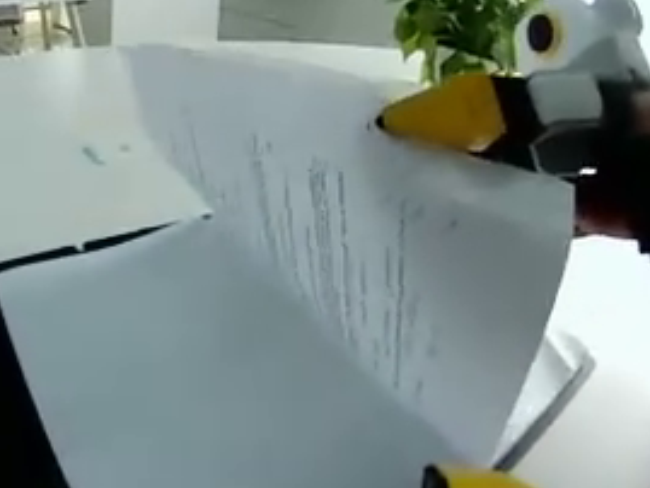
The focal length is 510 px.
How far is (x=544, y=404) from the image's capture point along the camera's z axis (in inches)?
12.60

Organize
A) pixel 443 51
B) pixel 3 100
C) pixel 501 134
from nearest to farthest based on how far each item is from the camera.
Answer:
pixel 501 134
pixel 3 100
pixel 443 51

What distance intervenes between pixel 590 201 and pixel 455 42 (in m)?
0.743

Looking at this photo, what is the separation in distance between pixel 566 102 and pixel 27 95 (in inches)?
29.04

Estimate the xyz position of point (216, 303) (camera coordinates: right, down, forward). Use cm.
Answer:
(-7.3, 4.0, 33.7)

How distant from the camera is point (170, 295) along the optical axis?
33.6cm

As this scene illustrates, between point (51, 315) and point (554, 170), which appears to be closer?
point (554, 170)

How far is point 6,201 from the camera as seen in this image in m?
0.396

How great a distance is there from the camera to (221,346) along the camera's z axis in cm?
30.6

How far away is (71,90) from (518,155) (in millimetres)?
712

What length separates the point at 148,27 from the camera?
2.676 meters

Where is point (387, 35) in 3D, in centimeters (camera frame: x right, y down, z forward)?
(42.5, -121.3, 284.0)

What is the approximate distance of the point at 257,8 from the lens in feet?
11.165

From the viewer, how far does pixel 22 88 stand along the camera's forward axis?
2.241ft

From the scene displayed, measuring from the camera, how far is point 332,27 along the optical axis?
3070 millimetres

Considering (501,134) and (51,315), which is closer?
(501,134)

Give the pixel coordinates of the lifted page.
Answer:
(370, 235)

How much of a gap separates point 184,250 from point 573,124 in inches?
11.44
